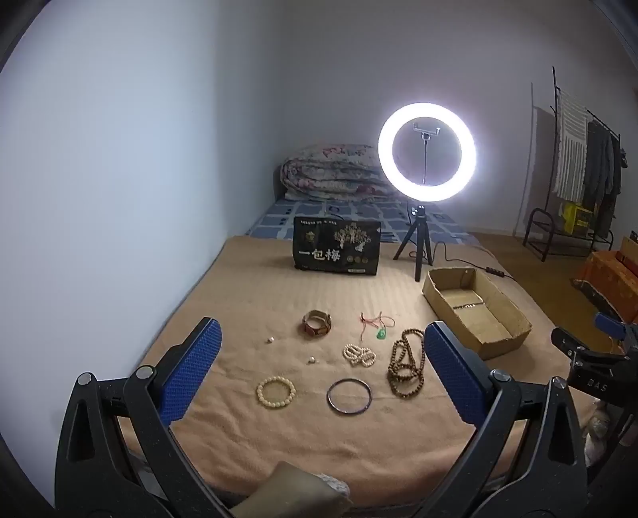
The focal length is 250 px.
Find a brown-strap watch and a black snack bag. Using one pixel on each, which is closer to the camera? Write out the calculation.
Brown-strap watch: at (319, 317), depth ≈ 50.0 cm
Black snack bag: at (324, 243), depth ≈ 65.5 cm
Compare the depths: 50.0 < 65.5
Answer: brown-strap watch
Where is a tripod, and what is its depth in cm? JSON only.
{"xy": [419, 225], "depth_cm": 63.7}
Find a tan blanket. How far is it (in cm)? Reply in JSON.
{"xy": [393, 452], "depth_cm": 24.0}
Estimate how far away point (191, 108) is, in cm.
48.7
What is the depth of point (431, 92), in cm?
142.0
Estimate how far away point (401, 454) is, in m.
0.235
